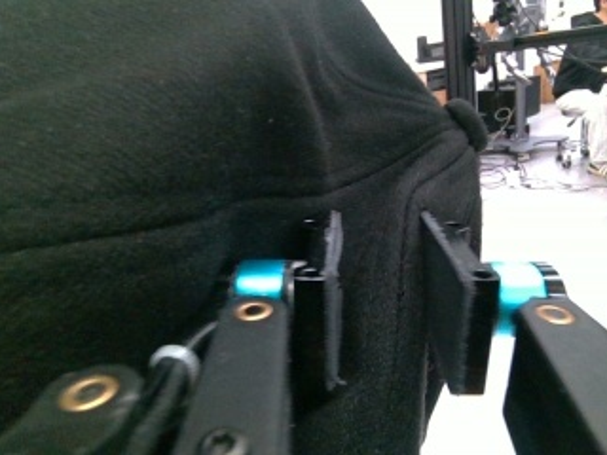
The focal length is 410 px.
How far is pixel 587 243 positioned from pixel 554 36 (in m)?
1.216

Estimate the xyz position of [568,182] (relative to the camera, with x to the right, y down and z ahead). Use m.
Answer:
(1.840, -0.311, 2.699)

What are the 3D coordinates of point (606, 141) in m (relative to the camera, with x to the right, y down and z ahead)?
(2.099, -0.600, 2.664)

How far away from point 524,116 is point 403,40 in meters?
1.385

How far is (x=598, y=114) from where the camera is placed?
2.605 metres

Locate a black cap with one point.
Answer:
[156,162]

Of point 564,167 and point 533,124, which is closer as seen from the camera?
point 564,167

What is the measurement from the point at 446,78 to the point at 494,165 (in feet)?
7.137

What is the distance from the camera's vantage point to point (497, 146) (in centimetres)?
372.2

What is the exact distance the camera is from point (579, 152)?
3035 millimetres

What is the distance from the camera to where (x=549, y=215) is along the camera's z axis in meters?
2.303

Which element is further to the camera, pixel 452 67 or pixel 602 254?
pixel 602 254

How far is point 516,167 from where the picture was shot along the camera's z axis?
3184 millimetres

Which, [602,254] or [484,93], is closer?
[602,254]

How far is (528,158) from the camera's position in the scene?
3.354 meters

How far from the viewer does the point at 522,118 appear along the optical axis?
367.9 cm

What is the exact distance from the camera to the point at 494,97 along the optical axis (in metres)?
3.813

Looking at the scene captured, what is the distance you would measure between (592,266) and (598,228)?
423 millimetres
